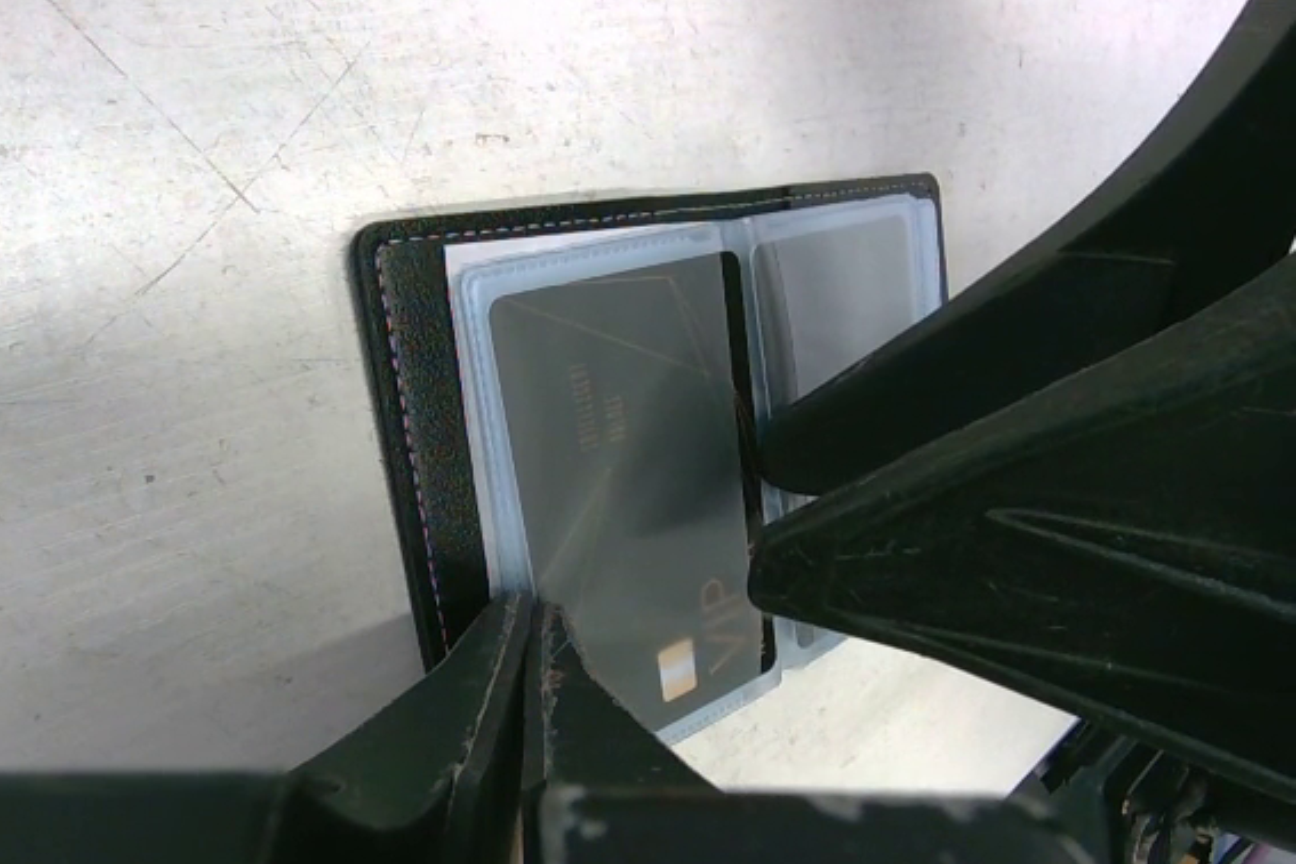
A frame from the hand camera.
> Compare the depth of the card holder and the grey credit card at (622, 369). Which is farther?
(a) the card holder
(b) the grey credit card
b
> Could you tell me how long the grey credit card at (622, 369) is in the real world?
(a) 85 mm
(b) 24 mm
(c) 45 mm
a
